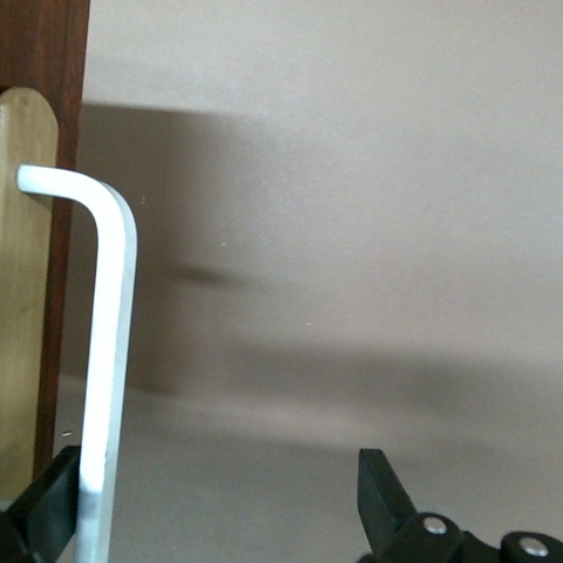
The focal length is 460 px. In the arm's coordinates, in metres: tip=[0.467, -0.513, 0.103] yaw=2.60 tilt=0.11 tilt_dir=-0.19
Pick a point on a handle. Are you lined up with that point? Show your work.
Handle: pixel (112, 353)
Going straight down, the gripper lands at: (257, 366)
Offset right in the picture ≈ -0.024 m
Offset up in the picture ≈ 0.048 m
Picture right, in the arm's axes = (cos(yaw), sin(yaw)) = (cos(2.60), sin(2.60)) = (-0.857, 0.516)
Picture up, in the arm's axes = (-sin(yaw), cos(yaw)) = (-0.516, -0.857)
Move = offset right · picture right + offset up · picture up = -0.024 · (-0.857, 0.516) + 0.048 · (-0.516, -0.857) = (-0.004, -0.054) m
New position = tip + move = (0.467, -0.513) + (-0.004, -0.054) = (0.463, -0.567) m
Distance to move = √((-0.004)² + (-0.054)²) = 0.054 m
Lined up (within 0.02 m)? 0.054 ≥ 0.02, so no
